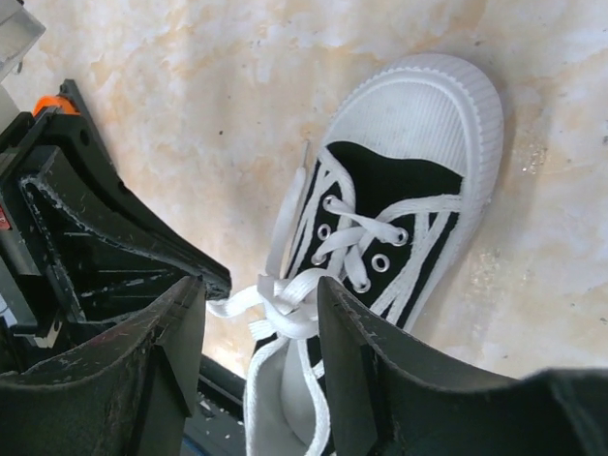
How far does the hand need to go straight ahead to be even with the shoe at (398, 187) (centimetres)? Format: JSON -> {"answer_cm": 6.2}
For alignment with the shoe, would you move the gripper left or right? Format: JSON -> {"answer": "right"}
